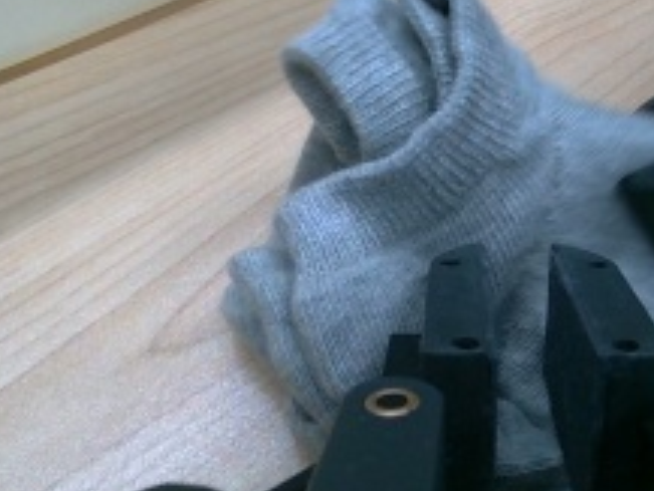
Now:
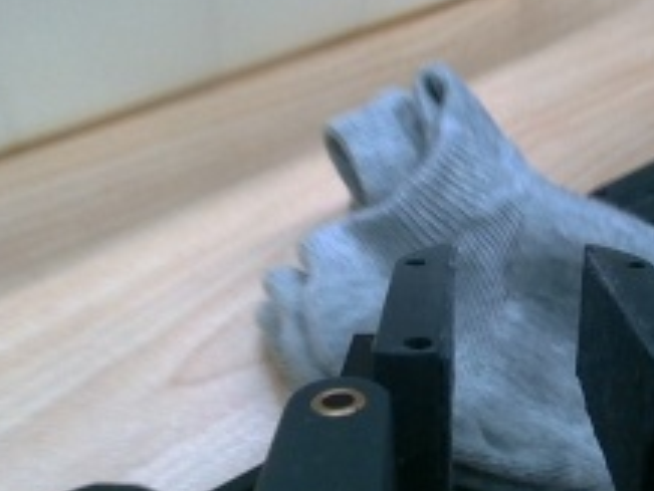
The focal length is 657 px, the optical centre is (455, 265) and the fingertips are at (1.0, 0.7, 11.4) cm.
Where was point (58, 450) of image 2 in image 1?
[23, 433]
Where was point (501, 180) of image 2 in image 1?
[527, 107]
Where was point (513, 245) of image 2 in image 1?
[550, 188]
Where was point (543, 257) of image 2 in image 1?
[589, 199]
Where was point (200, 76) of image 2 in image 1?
out of view
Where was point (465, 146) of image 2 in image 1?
[487, 68]
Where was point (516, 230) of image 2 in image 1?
[552, 169]
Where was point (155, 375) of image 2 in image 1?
[131, 342]
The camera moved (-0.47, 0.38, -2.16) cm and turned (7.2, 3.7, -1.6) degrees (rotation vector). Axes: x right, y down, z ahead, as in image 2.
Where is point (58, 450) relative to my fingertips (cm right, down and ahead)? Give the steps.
Same point in image 1: (23, 433)
Lens distortion: small
Without the rotation = (23, 433) rotated by (-7.2, -3.7, 1.6) degrees = (-67, 521)
Disparity in x = -67 - 58 = -125 px
Pixels from centre = -67 - 455 = -522 px
Depth = (focal length * move right - pixels from centre * move ahead) / disparity = (657 * (-0.47) - (-522) * (-2.16)) / (-125) = (-308.79 - 1127.52) / (-125) = -1436.31 / (-125) = 11.5 cm
Right of the camera = (x - centre x) * depth / focal length = (58 - 455) * 11.5 / 657 = -6.9 cm
Down from the camera = (y - centre y) * depth / focal length = (450 - 265) * 11.5 / 657 = 3.2 cm
Offset = (right, down, depth) - fingertips = (-6.9, 3.2, 11.5) - (1.0, 0.7, 11.4) = (-7.9, 2.5, 0.1) cm
If I closed now, would that point be between the fingertips? no
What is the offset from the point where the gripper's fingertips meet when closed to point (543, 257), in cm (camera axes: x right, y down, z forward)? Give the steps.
Same point in image 1: (589, 199)
Lens distortion: small
Without the rotation = (589, 199) rotated by (-7.2, -3.7, 1.6) degrees = (545, 285)
Disparity in y = 285 - 257 = 28 px
Pixels from centre = 285 - 265 = 20 px
Depth = (focal length * move down - pixels from centre * move ahead) / disparity = (657 * 0.38 - 20 * (-2.16)) / 28 = (249.66 - (-43.2)) / 28 = 292.86 / 28 = 10.5 cm
Right of the camera = (x - centre x) * depth / focal length = (543 - 455) * 10.5 / 657 = 1.4 cm
Down from the camera = (y - centre y) * depth / focal length = (257 - 265) * 10.5 / 657 = -0.1 cm
Offset = (right, down, depth) - fingertips = (1.4, -0.1, 10.5) - (1.0, 0.7, 11.4) = (0.4, -0.8, -0.9) cm
If I closed now, would that point be between the fingertips? maybe
